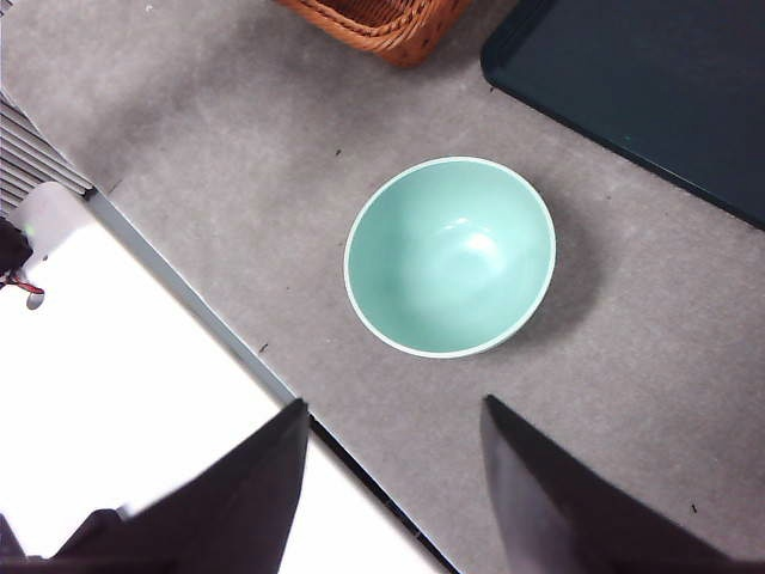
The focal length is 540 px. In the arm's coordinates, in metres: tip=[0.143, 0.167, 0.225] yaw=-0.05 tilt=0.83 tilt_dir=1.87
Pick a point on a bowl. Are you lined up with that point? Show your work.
Bowl: at (450, 262)
Going straight down, the gripper lands at: (517, 473)
Offset right in the picture ≈ -0.033 m
Offset up in the picture ≈ 0.133 m
Picture right, in the arm's axes = (cos(yaw), sin(yaw)) = (cos(-0.05), sin(-0.05)) = (0.999, -0.050)
Picture up, in the arm's axes = (-sin(yaw), cos(yaw)) = (0.050, 0.999)
Move = offset right * picture right + offset up * picture up = -0.033 * (0.999, -0.050) + 0.133 * (0.050, 0.999) = (-0.026, 0.135) m
Target = tip + move = (0.143, 0.167) + (-0.026, 0.135) = (0.117, 0.302) m
Distance to move = sqrt((-0.026)^2 + 0.135^2) = 0.137 m
Lined up (within 0.02 m)? 0.137 >= 0.02, so no
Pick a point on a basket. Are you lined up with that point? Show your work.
Basket: at (399, 30)
Going straight down, the gripper lands at: (517, 473)
Offset right in the picture ≈ -0.045 m
Offset up in the picture ≈ 0.270 m
Picture right, in the arm's axes = (cos(yaw), sin(yaw)) = (cos(-0.05), sin(-0.05)) = (0.999, -0.050)
Picture up, in the arm's axes = (-sin(yaw), cos(yaw)) = (0.050, 0.999)
Move = offset right * picture right + offset up * picture up = -0.045 * (0.999, -0.050) + 0.270 * (0.050, 0.999) = (-0.031, 0.272) m
Target = tip + move = (0.143, 0.167) + (-0.031, 0.272) = (0.112, 0.439) m
Distance to move = sqrt((-0.031)^2 + 0.272^2) = 0.274 m
Lined up (within 0.02 m)? 0.274 >= 0.02, so no
